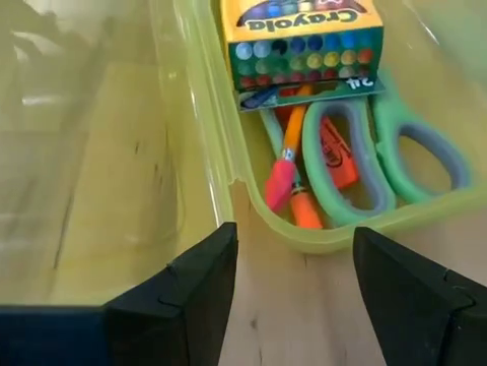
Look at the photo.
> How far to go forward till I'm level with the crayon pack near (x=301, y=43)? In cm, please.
6.6 centimetres
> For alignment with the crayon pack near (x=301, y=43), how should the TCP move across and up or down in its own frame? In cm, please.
Right: 0.4 centimetres, then up: 6.5 centimetres
